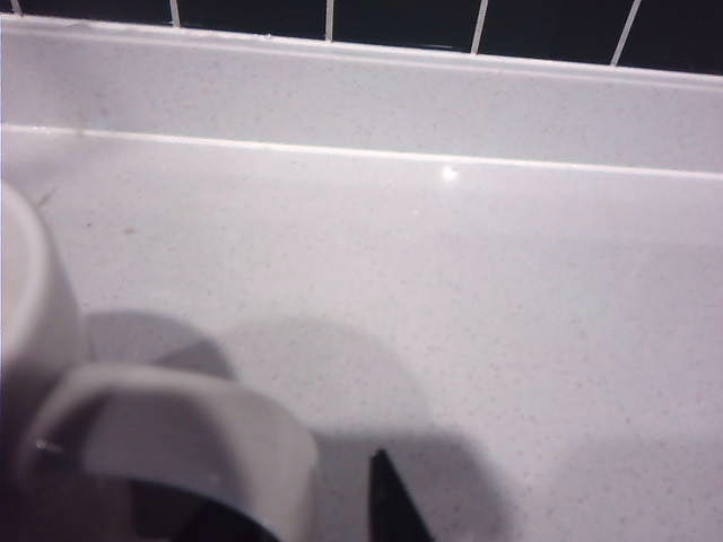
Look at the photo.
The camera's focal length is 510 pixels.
Estimate the real-world distance between pixel (218, 147) and pixel (489, 469). [cm]
21.9 cm

depth of pixel (489, 469)
[cm]
15.4 cm

camera to pixel (698, 183) distance pls
[cm]
30.6 cm

How far away from the viewer does pixel (652, 483) sit (cm)?
15.5 cm

Which one is closer to the lens, pixel (630, 492) or pixel (218, 147), in this image?
pixel (630, 492)

